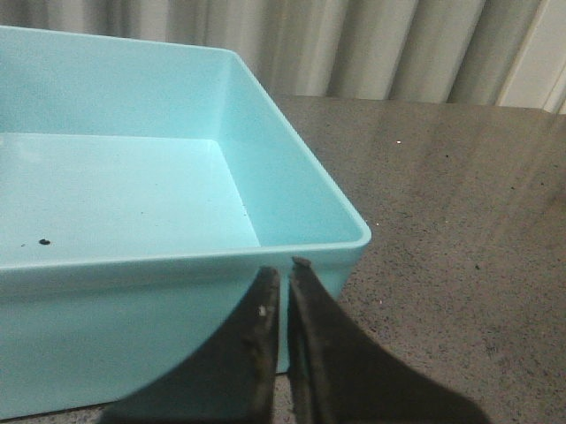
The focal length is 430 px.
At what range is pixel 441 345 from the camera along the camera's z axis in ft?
0.980

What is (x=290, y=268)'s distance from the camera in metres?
0.195

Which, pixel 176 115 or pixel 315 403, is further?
pixel 176 115

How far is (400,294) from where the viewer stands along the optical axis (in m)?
0.333

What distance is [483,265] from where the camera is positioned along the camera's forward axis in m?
0.391

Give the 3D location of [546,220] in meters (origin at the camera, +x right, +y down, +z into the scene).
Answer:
(0.294, 0.029, 0.494)

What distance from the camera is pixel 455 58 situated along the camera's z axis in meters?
0.750

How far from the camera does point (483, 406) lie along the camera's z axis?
0.866ft

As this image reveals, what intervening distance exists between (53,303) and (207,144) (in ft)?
1.008

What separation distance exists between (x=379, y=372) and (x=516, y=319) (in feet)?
1.078

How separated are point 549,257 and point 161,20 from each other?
1.746 feet

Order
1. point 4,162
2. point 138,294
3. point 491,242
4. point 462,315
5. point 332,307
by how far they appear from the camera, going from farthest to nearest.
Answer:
point 491,242
point 4,162
point 462,315
point 138,294
point 332,307

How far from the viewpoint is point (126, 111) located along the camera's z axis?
428mm

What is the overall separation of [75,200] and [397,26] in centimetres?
54.8

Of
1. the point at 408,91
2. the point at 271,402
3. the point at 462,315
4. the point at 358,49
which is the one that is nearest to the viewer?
the point at 271,402

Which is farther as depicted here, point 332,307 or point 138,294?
point 138,294

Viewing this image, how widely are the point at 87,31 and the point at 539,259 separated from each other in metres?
0.584

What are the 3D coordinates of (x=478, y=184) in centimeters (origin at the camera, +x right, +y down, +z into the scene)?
(23.9, -1.2, 53.6)

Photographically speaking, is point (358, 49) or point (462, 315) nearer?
point (462, 315)

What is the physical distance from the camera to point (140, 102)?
42.8cm

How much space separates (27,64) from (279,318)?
1.307ft

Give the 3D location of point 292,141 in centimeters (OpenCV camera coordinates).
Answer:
(0.6, -3.5, 28.8)

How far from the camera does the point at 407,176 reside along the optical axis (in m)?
0.514
